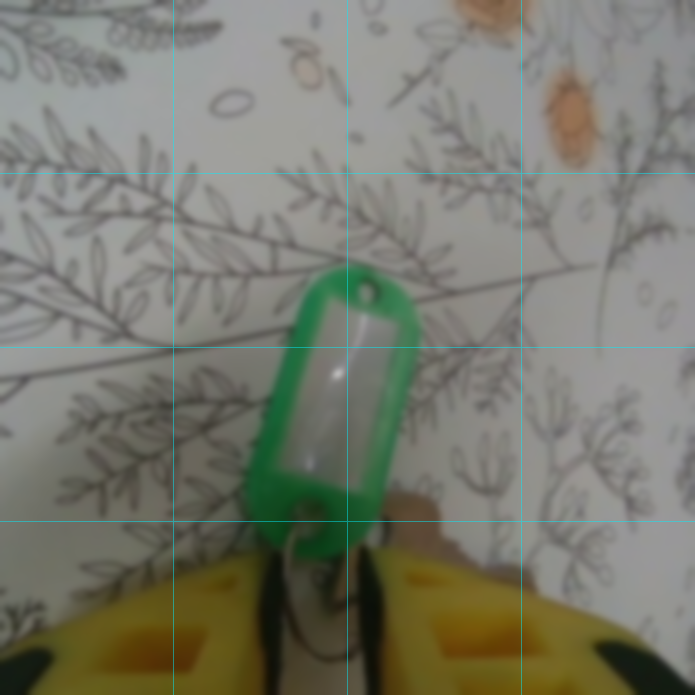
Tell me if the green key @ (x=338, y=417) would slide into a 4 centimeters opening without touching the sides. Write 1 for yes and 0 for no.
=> 1
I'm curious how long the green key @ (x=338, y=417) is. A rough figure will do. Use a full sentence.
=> Based on the photo, the length of the green key @ (x=338, y=417) is estimated at 5 centimeters.
